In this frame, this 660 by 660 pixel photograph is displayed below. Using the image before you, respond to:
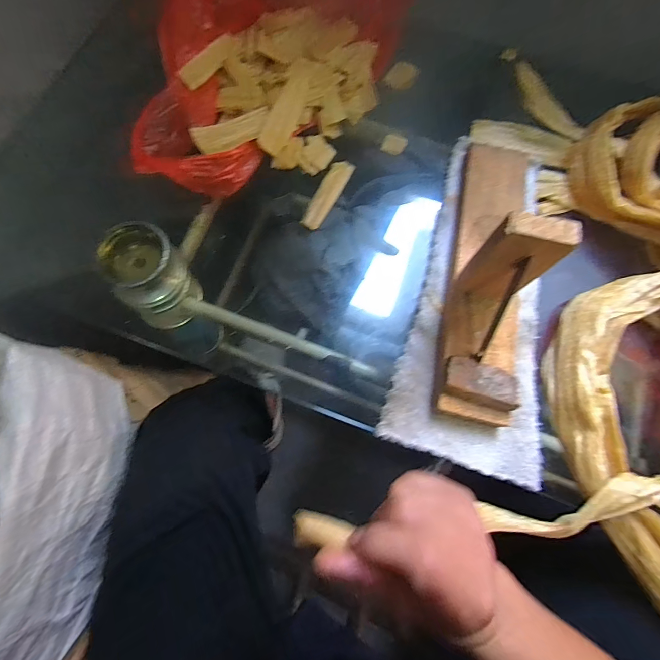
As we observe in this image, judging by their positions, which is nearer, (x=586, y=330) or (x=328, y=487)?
(x=586, y=330)

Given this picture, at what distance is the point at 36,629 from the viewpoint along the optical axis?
11.15 inches

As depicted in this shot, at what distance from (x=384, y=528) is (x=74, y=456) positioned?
236 mm

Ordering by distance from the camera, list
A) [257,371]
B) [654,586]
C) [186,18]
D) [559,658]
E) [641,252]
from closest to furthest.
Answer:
[559,658]
[654,586]
[186,18]
[641,252]
[257,371]

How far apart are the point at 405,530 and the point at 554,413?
0.20 metres

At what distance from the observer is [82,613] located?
0.33m

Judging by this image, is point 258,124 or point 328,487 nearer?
point 258,124

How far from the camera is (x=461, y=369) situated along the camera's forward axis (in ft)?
1.04

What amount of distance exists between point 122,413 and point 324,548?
0.797 ft

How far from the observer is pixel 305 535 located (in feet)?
0.71

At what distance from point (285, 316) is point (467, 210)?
1.571 ft

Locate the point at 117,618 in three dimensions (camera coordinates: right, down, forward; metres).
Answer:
(-0.181, 0.242, 0.318)

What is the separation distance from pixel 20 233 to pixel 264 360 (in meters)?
0.40

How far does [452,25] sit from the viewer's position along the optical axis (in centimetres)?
47.8

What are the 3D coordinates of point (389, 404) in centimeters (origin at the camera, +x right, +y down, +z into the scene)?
(4.9, 6.3, 33.5)

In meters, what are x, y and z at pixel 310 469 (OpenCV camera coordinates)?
(-0.041, 0.265, 0.739)

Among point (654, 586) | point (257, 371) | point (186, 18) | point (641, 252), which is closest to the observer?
point (654, 586)

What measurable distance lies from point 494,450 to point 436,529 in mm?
146

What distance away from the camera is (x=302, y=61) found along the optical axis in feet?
1.29

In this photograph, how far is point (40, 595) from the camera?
0.28 m

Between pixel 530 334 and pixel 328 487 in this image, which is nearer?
pixel 530 334

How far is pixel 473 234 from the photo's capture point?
364 millimetres

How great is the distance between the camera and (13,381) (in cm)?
24.2
